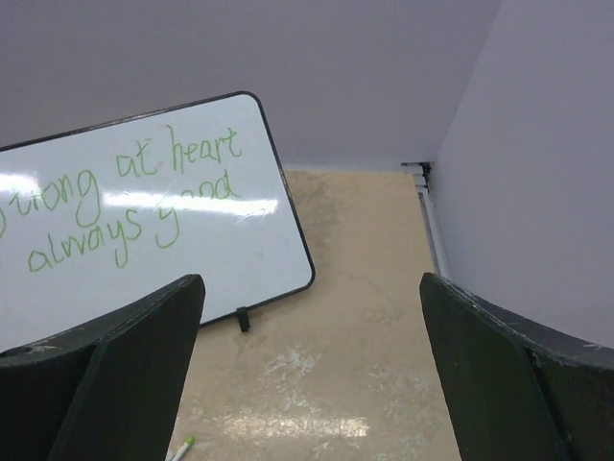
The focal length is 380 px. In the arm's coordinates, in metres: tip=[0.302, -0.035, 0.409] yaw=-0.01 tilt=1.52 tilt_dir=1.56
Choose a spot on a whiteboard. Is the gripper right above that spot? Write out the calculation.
Whiteboard: pixel (145, 216)
Where the gripper would land: (306, 442)
Error right in the image ≈ -0.218 m
Error up in the image ≈ 0.249 m
Image right, in the arm's axes = (cos(yaw), sin(yaw)) = (cos(-0.01), sin(-0.01)) = (1.000, -0.010)
Image up, in the arm's axes = (-sin(yaw), cos(yaw)) = (0.010, 1.000)
Move = error right × image right + error up × image up = -0.218 × (1.000, -0.010) + 0.249 × (0.010, 1.000) = (-0.216, 0.251) m
New position = tip + move = (0.302, -0.035) + (-0.216, 0.251) = (0.086, 0.216) m
Distance to move = √((-0.216)² + 0.251²) = 0.331 m
Lined up (within 0.02 m)? 0.331 ≥ 0.02, so no
